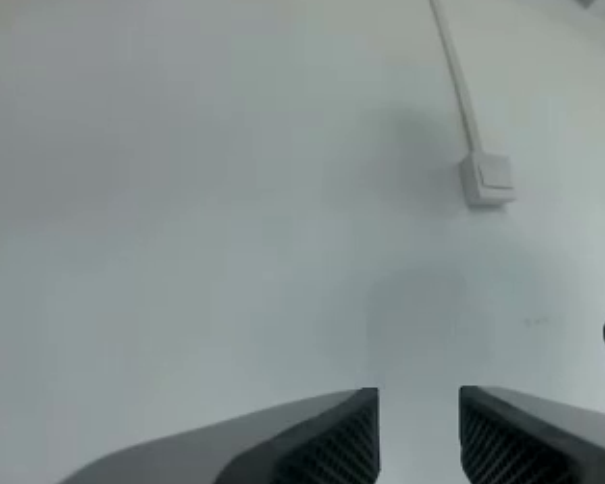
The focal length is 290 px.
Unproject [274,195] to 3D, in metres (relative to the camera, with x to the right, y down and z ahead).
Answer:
(-0.039, -0.063, 0.414)

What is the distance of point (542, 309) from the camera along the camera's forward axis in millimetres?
385

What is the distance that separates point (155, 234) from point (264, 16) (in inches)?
16.91

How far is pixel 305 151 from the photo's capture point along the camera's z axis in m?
0.43

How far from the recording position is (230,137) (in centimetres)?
43.3

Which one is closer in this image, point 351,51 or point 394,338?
point 394,338

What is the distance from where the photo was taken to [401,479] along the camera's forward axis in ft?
1.06

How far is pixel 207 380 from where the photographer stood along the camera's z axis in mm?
356

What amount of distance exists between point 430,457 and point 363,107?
562mm

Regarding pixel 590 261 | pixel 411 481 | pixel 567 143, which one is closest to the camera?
pixel 411 481

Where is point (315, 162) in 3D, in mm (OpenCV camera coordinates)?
(15, -115, 430)

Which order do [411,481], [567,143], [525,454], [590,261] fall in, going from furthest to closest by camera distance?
[567,143] > [590,261] > [411,481] > [525,454]

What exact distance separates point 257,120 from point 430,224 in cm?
30.8

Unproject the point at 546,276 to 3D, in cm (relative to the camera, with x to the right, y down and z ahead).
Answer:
(43.4, 6.4, 39.9)

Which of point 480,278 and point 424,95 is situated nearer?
point 480,278

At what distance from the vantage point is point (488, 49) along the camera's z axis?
1.727 feet

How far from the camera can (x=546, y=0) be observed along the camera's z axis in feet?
2.14

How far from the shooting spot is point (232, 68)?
463mm

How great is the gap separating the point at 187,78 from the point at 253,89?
0.362 feet

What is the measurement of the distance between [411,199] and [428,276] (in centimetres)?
12.4

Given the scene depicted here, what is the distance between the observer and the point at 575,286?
15.55 inches

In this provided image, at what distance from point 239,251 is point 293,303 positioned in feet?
0.32

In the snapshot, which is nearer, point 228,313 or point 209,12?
point 228,313
